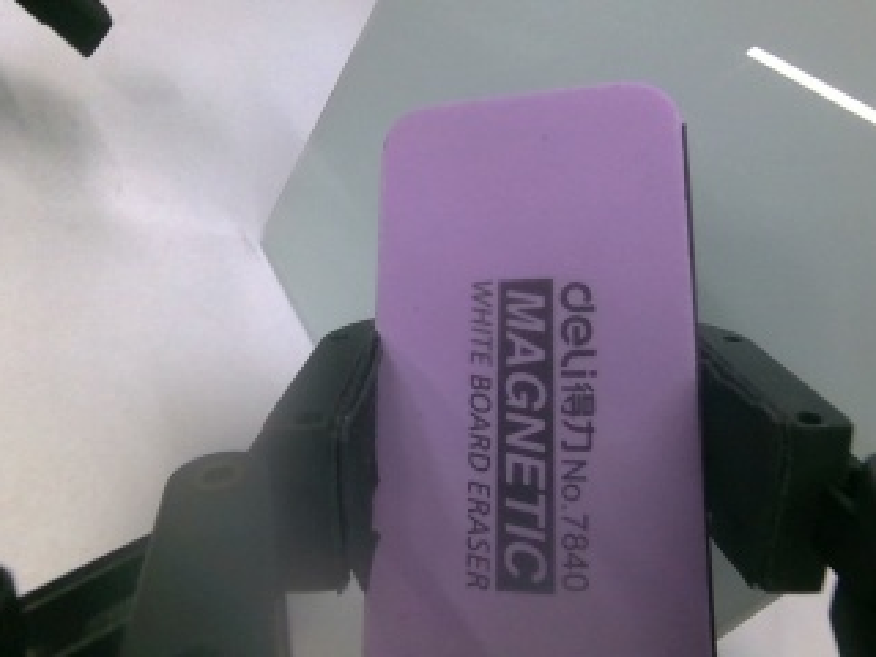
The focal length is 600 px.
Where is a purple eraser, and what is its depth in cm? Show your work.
Location: (543, 562)
Opposite edges: (381, 370), (696, 370)
Apparent size = 696 - 381 = 315 px
True size: about 4.3 cm
Depth = focal length * true size / apparent size = 600 * 4.3 / 315 = 8.2 cm
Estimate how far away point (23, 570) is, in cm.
15.2
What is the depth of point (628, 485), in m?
0.07
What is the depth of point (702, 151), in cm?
13.3
